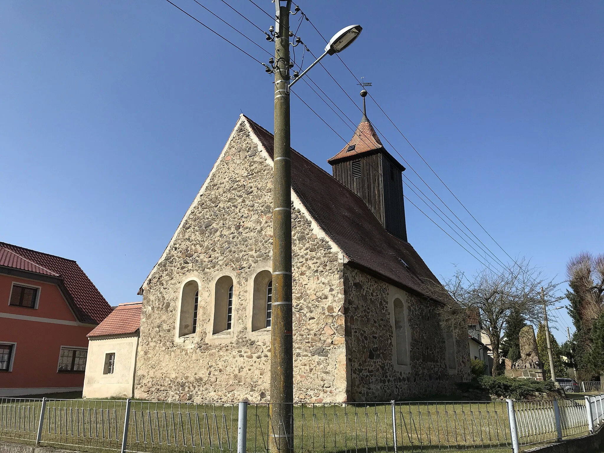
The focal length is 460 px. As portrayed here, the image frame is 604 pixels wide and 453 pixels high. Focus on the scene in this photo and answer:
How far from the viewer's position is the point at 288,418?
19.3 ft

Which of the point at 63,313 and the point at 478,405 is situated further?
the point at 63,313

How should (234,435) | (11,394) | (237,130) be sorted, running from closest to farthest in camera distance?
(234,435) < (237,130) < (11,394)

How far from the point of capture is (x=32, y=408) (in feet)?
30.0

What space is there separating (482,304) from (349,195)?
7.19m

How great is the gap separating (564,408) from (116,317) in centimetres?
1548

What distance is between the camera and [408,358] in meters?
14.8

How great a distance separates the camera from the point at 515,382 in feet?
48.8

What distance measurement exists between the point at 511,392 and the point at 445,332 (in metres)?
4.38

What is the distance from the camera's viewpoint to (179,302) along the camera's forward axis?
48.4ft

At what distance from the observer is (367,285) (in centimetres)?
1294

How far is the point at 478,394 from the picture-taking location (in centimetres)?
1541

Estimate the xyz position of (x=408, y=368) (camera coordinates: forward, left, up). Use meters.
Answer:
(14.68, -3.41, -4.57)

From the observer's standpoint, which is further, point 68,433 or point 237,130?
point 237,130

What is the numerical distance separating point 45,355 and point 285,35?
1990 centimetres

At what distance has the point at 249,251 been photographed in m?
13.7

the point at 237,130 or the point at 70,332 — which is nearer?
the point at 237,130

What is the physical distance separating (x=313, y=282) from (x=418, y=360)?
603 centimetres

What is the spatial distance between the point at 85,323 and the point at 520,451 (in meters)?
21.4

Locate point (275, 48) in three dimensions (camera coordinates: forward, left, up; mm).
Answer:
(7258, 414, 2821)

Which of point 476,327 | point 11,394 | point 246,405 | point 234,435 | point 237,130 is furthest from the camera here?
point 476,327

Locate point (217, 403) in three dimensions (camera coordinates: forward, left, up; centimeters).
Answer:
(1261, 234, -489)

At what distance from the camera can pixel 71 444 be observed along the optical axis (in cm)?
752
